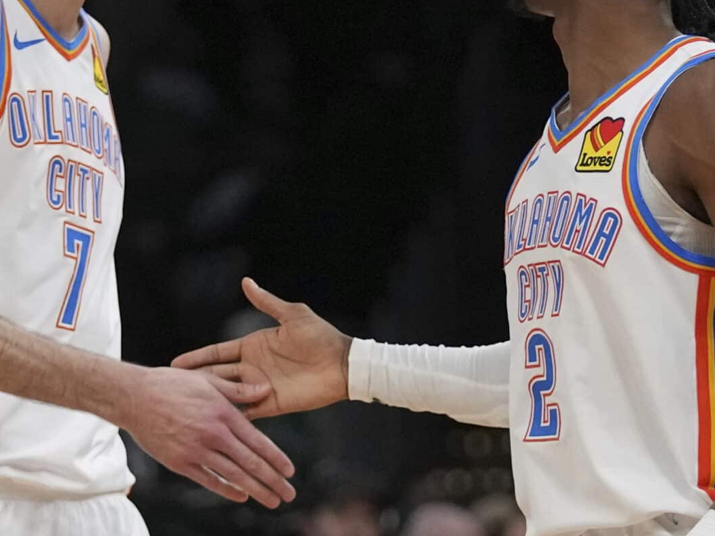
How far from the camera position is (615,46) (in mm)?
8042

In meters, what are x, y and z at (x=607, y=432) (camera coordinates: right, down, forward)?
(0.41, 0.27, 7.58)

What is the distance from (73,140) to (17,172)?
242 millimetres

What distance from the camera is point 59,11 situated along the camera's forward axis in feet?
28.3

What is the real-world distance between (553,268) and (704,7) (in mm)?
796

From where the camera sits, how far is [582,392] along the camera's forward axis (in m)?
7.66

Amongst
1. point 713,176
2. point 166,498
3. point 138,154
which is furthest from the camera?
point 138,154

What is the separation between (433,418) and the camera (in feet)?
80.3

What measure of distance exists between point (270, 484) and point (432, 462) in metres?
16.4

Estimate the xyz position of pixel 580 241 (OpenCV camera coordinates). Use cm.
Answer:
(37, -4, 768)

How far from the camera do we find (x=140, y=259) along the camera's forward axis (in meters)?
22.9

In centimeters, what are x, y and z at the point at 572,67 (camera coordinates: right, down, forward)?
(38, -35, 814)

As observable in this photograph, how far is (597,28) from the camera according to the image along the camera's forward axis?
8.09m

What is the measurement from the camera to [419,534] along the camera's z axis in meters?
19.5

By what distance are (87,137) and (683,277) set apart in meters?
1.40

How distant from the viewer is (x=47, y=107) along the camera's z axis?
27.3 feet

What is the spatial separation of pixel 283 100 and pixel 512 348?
1756cm

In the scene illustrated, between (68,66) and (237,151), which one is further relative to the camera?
(237,151)

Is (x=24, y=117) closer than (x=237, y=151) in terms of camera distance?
Yes

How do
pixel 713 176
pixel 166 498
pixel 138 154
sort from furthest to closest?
pixel 138 154 → pixel 166 498 → pixel 713 176

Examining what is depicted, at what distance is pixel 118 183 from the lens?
341 inches

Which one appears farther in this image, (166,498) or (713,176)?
(166,498)

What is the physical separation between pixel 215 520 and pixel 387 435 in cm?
565
